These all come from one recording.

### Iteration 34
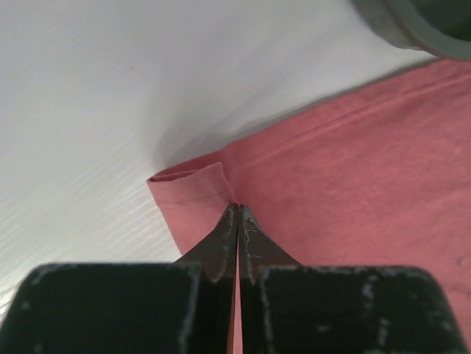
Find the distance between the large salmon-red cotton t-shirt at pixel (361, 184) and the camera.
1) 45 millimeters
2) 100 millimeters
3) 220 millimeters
3
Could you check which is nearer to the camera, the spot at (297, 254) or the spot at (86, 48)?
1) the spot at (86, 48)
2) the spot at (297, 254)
1
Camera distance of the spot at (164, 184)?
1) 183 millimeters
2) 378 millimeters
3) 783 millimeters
1

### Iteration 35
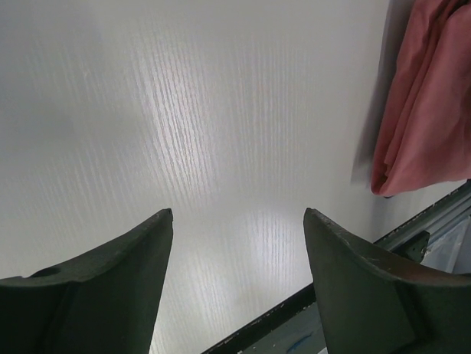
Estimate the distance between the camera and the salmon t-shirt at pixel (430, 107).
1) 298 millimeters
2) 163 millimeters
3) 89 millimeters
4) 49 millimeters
1
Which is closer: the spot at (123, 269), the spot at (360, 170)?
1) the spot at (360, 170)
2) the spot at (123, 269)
2
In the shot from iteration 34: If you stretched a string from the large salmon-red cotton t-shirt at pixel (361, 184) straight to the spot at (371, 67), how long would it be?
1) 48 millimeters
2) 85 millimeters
2
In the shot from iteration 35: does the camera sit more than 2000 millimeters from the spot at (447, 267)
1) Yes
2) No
2
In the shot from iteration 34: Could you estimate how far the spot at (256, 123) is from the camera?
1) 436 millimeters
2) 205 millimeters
2
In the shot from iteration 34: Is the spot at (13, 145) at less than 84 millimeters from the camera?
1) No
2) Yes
1
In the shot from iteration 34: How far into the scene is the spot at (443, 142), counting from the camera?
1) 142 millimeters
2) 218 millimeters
2
